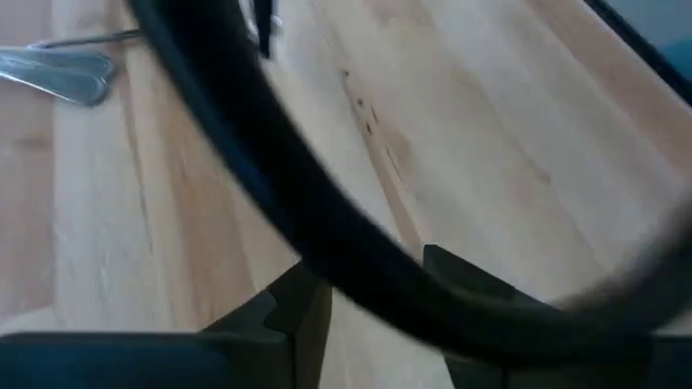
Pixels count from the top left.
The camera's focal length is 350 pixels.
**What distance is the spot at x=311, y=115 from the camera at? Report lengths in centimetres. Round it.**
About 22 centimetres

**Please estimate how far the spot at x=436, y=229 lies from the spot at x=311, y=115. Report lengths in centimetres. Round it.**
About 10 centimetres

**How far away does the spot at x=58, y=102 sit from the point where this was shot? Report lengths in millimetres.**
About 208 millimetres

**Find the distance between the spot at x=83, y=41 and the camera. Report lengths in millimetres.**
About 232 millimetres

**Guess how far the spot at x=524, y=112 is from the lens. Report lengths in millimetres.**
About 235 millimetres

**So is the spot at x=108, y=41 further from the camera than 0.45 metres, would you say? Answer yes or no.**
No

